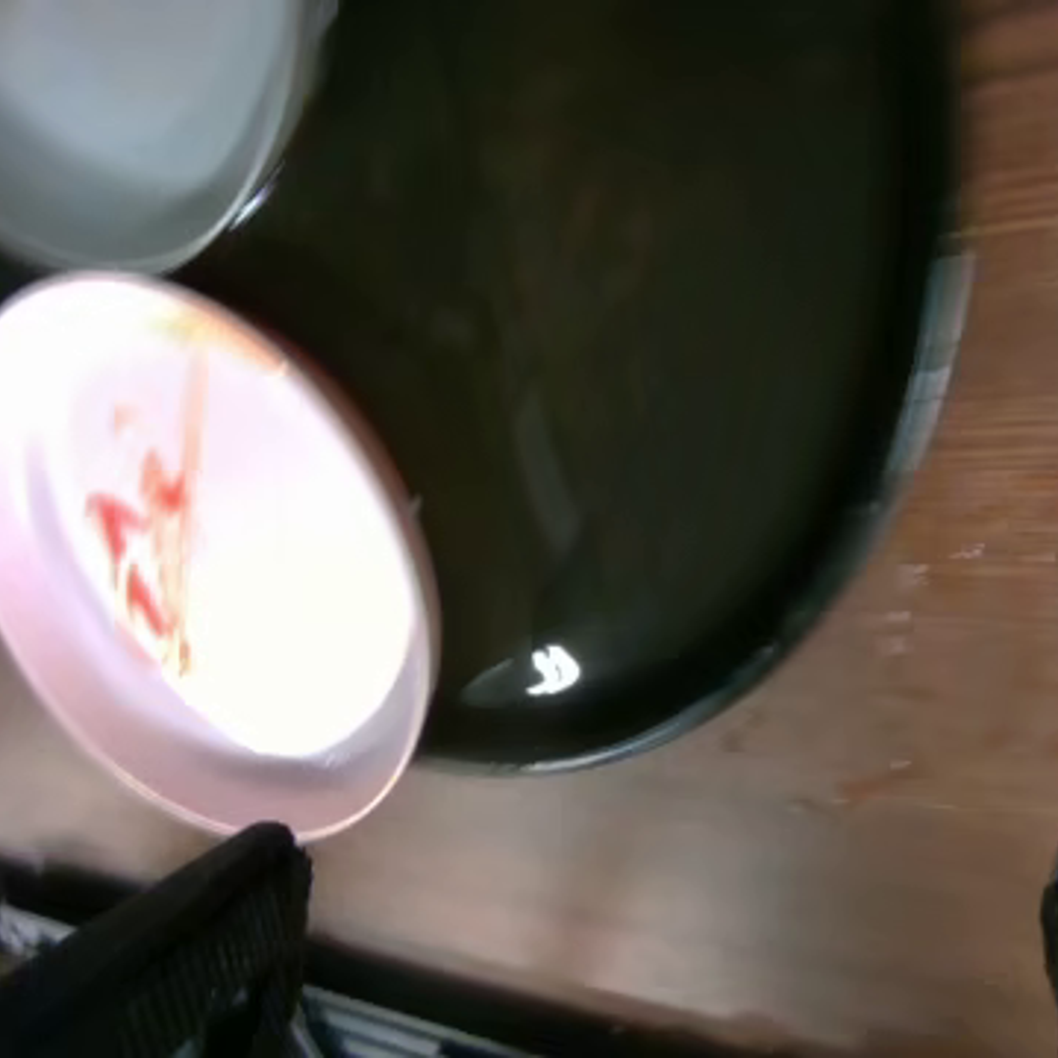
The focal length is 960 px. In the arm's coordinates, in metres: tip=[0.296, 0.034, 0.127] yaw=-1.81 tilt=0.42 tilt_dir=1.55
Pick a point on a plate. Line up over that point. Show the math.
Plate: at (198, 562)
Where the gripper would land: (933, 400)
Offset right in the picture ≈ -0.239 m
Offset up in the picture ≈ -0.100 m
Picture right, in the arm's axes = (cos(yaw), sin(yaw)) = (cos(-1.81), sin(-1.81)) = (-0.237, -0.972)
Picture up, in the arm's axes = (-sin(yaw), cos(yaw)) = (0.972, -0.237)
Move = offset right × picture right + offset up × picture up = -0.239 × (-0.237, -0.972) + (-0.100) × (0.972, -0.237) = (-0.041, 0.256) m
New position = tip + move = (0.296, 0.034) + (-0.041, 0.256) = (0.255, 0.290) m
Distance to move = √((-0.041)² + 0.256²) = 0.259 m
Lined up to begin with (within 0.02 m)? 0.259 ≥ 0.02, so no
